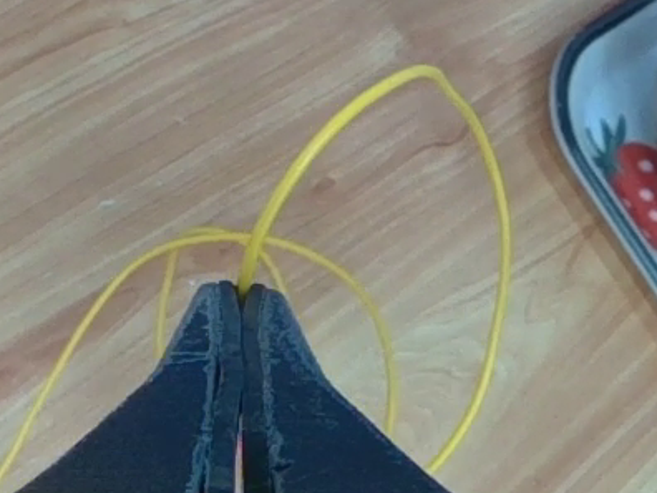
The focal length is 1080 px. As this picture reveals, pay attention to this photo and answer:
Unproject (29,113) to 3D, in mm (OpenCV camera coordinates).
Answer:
(-105, -47, 368)

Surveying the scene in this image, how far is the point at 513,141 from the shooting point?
44.2cm

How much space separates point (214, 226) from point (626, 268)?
174mm

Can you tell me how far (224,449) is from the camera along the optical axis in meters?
0.092

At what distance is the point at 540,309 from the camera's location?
0.429 m

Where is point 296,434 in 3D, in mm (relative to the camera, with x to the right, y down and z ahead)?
(-3, 16, 93)

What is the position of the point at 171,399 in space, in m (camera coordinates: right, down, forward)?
(-0.015, 0.014, 0.101)

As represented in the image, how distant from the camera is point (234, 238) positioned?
0.387 m

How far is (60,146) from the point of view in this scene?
0.370 meters

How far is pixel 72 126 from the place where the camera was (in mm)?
373

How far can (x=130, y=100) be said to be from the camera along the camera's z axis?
0.383m

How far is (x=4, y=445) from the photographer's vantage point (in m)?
0.342

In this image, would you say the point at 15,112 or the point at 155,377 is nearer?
the point at 155,377

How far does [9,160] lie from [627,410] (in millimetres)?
255

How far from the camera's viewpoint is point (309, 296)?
0.393m

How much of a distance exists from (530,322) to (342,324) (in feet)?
0.257

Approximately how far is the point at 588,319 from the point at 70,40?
0.227 m

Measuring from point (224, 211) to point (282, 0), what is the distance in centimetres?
9.0

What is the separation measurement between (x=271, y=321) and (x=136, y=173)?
25.9 centimetres
